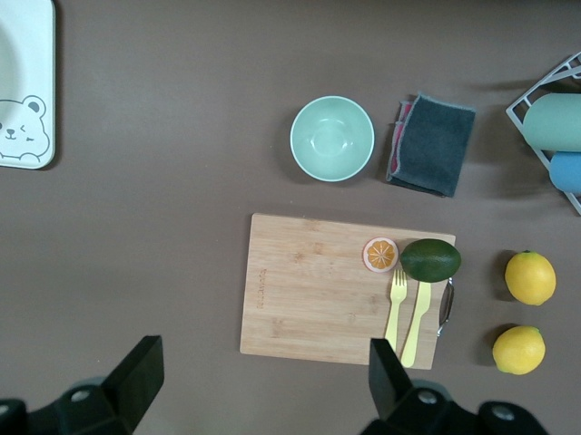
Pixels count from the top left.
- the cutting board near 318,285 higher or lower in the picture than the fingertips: higher
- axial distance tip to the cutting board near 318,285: 40.6 centimetres
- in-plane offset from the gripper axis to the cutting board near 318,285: right 5.7 centimetres, then down 9.8 centimetres
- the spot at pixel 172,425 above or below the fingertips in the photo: below
